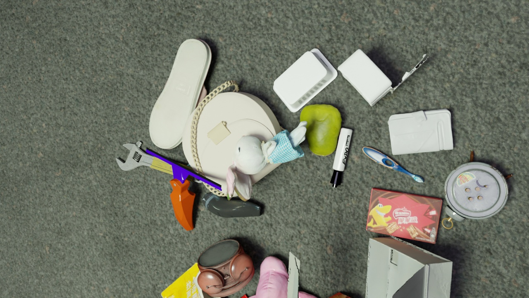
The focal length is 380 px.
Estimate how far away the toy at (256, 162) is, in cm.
73.9
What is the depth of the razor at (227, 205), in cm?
87.4
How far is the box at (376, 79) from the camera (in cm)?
72.0
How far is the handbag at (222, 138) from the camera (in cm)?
84.5
